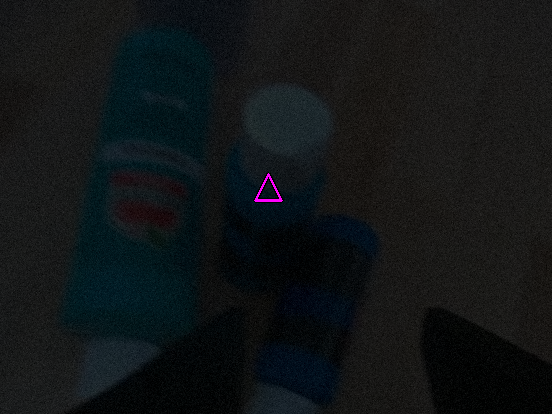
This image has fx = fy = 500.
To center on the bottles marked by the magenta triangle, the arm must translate left.
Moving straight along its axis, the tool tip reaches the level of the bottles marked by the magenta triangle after 5.5 cm.
